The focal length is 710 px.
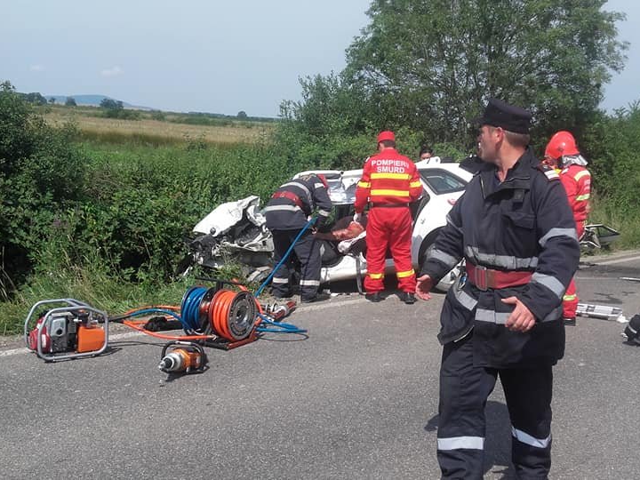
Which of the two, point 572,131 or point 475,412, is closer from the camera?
point 475,412

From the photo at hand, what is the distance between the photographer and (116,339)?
6230 millimetres

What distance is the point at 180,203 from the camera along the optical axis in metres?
8.97

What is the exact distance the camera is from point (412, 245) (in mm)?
8358

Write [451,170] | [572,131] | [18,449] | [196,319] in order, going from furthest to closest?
[572,131] → [451,170] → [196,319] → [18,449]

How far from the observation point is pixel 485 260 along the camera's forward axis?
321 centimetres

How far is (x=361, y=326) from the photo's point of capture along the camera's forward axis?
685cm

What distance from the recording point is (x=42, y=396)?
4.84 meters

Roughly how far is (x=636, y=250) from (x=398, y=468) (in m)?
11.2

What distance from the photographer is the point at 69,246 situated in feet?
25.7

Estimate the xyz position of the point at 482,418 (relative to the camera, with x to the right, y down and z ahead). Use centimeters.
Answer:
(73, 80, 318)

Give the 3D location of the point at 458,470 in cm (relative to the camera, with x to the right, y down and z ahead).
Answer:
(61, 102, 311)

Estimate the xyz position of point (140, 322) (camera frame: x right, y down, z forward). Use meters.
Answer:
(-1.68, 0.77, 6.72)

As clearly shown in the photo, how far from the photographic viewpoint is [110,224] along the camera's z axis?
820cm

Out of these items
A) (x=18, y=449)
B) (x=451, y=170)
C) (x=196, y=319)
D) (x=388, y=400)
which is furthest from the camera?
(x=451, y=170)

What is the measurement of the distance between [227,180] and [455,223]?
279 inches

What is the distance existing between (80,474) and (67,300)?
93.2 inches

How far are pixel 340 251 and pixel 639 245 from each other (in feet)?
26.9

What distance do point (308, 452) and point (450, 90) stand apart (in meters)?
13.8

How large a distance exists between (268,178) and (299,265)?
3.20 meters

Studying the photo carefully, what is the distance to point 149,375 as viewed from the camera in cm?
528

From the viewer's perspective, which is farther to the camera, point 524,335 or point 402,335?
point 402,335

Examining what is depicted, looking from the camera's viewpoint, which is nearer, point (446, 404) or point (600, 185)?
point (446, 404)
